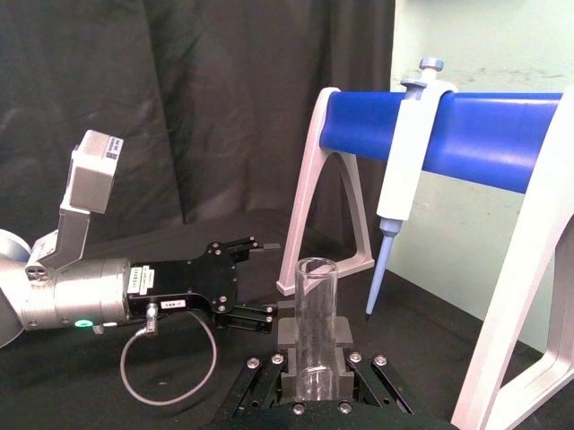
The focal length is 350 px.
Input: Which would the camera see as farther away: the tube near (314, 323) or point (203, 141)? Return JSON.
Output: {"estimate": "point (203, 141)"}
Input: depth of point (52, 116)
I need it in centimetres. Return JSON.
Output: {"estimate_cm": 58.9}
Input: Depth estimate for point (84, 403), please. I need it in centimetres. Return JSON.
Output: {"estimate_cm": 33.8}
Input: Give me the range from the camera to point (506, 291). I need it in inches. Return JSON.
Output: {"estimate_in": 9.8}
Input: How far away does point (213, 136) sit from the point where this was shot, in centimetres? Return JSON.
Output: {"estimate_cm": 74.7}
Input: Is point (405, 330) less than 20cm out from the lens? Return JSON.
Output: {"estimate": false}
